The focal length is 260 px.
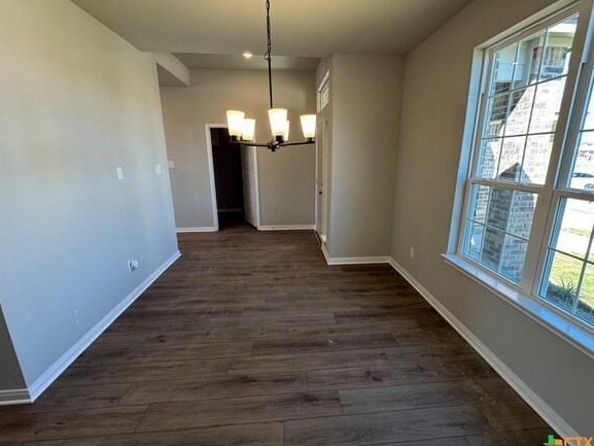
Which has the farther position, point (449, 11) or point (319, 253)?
point (319, 253)

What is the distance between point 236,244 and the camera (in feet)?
15.1

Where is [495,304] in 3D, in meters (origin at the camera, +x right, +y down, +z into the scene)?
(1.45, 0.59, 1.84)

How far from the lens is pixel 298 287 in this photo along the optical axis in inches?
121

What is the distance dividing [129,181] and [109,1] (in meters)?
1.54

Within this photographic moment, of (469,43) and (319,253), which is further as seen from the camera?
(319,253)

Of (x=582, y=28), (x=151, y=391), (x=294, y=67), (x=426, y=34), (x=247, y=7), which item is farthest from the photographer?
(x=294, y=67)

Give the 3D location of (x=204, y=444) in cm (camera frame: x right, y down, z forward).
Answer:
(-49, 118, 144)

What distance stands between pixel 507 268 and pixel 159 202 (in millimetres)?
3792

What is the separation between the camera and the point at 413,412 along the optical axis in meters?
1.55

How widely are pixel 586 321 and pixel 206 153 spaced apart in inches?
208

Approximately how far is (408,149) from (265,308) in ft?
8.03

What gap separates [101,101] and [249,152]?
2.89 m

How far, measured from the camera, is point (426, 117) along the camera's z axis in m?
2.68

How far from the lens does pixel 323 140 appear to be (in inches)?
157

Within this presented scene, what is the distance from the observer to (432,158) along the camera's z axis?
2.60 metres

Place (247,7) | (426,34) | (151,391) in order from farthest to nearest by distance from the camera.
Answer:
(426,34), (247,7), (151,391)

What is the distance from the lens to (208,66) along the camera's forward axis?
4.54 metres

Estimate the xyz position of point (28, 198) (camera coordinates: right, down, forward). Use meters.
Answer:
(-1.70, -0.16, 1.74)

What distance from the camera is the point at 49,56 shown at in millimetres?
1921

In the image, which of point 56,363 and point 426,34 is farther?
point 426,34

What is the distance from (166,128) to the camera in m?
4.93

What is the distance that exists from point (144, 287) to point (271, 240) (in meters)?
2.17
